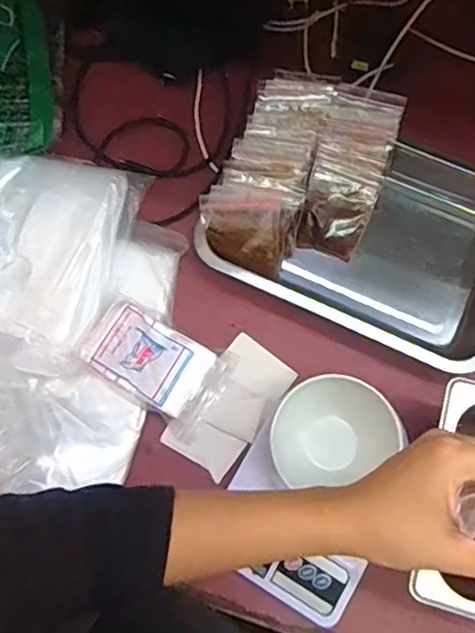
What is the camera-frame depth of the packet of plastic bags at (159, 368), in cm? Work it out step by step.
Edge pixels: (92, 329), (211, 400)
True size parallel to the image plane ≈ 13.5 cm
Size in the image = √((211 - 92)² + (400 - 329)²) = 139 px
Focal length ≈ 590 px
Distance = focal length · true size / size in the image = 590 · 13.5 / 139 = 57.3 cm
